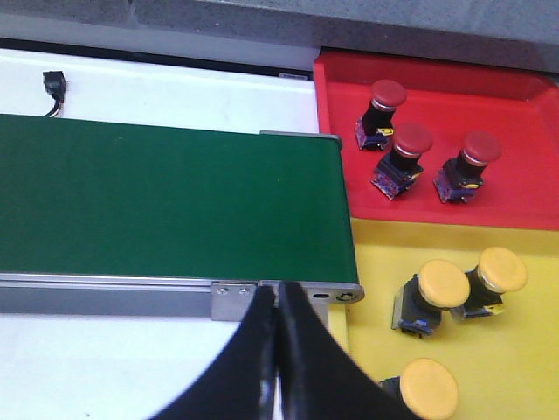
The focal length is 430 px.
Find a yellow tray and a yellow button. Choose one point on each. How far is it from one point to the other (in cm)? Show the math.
Yellow tray: at (501, 358), depth: about 36.7 cm
Yellow button: at (430, 393), depth: about 26.9 cm
Offset across the image: about 9.6 cm
Depth offset = 36.7 - 26.9 = 9.8 cm
Total distance = sqrt(offset across the image^2 + depth offset^2) = sqrt(9.6^2 + 9.8^2) = 13.7 cm
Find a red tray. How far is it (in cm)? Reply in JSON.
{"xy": [455, 98], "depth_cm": 56.9}
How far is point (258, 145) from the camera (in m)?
0.387
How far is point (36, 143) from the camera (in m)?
0.357
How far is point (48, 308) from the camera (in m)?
0.337
